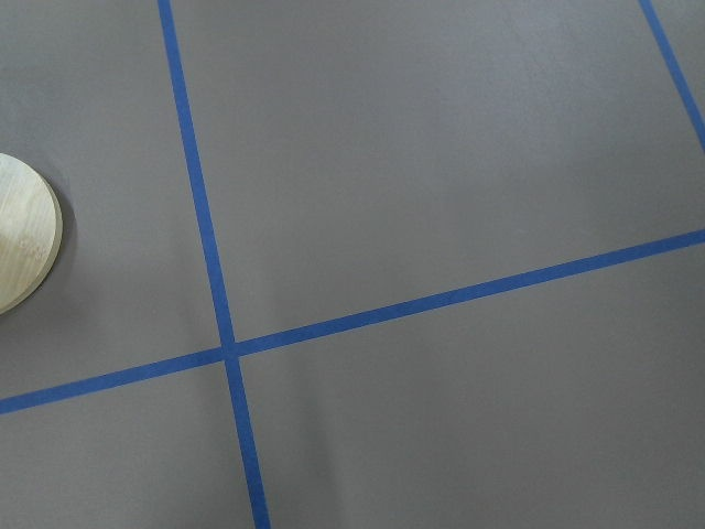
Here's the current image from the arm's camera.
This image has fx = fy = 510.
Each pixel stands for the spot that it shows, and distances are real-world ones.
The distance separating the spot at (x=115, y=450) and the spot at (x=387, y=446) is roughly 18.6 cm.
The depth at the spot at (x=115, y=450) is 34.9 cm.
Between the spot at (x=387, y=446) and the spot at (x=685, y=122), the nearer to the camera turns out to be the spot at (x=387, y=446).
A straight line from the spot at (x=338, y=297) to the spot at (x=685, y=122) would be 31.6 cm long.
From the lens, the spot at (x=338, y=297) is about 37.6 cm away.
